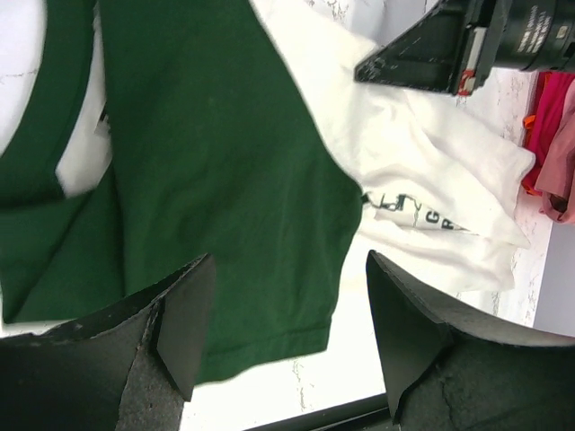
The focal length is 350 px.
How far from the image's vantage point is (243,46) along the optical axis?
245 mm

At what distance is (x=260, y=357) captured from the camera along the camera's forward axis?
0.942 feet

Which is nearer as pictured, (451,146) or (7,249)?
(7,249)

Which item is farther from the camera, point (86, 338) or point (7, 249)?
point (7, 249)

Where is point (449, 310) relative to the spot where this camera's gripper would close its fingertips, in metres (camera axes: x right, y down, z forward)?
(0.040, 0.004, -0.064)

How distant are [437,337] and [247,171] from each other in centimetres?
20.4

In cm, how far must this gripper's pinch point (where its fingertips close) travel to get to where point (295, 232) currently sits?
14.0

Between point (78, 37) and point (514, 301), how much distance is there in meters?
0.713

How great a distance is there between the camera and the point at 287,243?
0.286m

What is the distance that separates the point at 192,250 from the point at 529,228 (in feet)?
2.037

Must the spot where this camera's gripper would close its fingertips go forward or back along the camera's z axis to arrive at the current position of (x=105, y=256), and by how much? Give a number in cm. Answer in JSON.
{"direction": "forward", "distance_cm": 5.8}

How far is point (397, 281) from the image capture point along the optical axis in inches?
4.26

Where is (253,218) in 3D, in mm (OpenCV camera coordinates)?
(-29, 1, 268)

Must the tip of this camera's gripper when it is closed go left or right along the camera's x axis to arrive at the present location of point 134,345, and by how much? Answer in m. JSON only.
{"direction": "left", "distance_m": 0.032}

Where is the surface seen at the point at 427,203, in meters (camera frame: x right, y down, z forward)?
(0.150, -0.015, 0.391)

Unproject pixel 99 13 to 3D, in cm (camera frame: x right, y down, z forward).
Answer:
(-10.8, -11.4, 19.5)

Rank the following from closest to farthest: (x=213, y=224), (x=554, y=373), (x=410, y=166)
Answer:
(x=554, y=373), (x=213, y=224), (x=410, y=166)

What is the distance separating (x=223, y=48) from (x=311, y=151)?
0.100 m

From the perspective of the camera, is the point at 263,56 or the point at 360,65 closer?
the point at 263,56

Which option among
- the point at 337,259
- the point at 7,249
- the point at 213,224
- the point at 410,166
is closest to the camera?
the point at 7,249

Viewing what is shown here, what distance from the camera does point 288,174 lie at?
0.915ft

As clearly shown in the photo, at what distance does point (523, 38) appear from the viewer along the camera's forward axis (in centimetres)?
25.6

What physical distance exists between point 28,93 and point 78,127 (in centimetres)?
2.8

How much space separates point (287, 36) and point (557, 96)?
48.7 cm

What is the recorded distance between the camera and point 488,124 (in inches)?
19.29

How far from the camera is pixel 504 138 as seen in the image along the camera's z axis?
0.486 m

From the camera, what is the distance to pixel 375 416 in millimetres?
415
